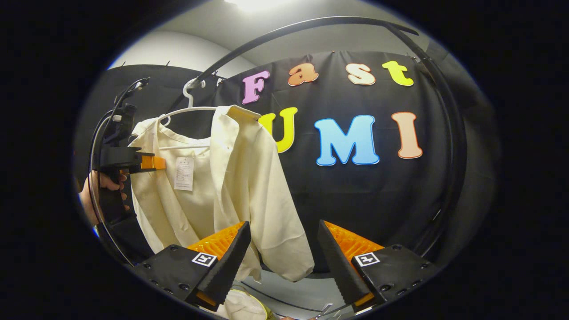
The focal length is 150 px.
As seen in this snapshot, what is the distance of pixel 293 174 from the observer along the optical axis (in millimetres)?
816

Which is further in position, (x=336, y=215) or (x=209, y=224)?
(x=336, y=215)

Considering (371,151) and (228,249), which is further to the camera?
(371,151)

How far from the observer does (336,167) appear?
2.368 feet

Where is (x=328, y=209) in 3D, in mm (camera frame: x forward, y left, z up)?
(740, -238, -295)

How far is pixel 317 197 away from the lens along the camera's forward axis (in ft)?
2.503

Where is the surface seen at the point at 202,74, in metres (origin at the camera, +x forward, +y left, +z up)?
(0.209, 0.186, 0.223)

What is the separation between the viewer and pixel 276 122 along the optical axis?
2.829ft

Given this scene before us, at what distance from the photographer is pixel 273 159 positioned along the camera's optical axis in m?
0.300

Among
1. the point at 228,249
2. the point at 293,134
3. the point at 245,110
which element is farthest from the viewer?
the point at 293,134

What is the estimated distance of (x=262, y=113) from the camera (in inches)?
35.94

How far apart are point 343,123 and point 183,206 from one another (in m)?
0.808

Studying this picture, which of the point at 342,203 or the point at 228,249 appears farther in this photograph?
the point at 342,203

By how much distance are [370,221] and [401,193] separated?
0.848 ft

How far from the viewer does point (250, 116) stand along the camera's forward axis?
0.897 feet

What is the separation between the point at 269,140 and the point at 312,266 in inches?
18.99

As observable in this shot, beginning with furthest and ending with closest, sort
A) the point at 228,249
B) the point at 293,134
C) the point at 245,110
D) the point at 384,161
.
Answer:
the point at 293,134, the point at 384,161, the point at 245,110, the point at 228,249

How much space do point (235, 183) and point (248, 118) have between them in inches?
6.15

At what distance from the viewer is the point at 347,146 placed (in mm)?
696

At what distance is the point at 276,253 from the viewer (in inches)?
12.48

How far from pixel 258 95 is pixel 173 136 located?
817 millimetres

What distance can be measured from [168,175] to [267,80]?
3.273 ft

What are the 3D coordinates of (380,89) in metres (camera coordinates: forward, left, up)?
(0.591, -0.563, 0.504)
